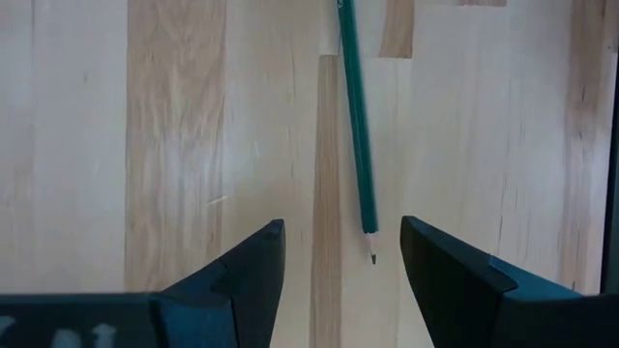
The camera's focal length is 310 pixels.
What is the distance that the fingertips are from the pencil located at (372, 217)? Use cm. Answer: 4.2 cm.
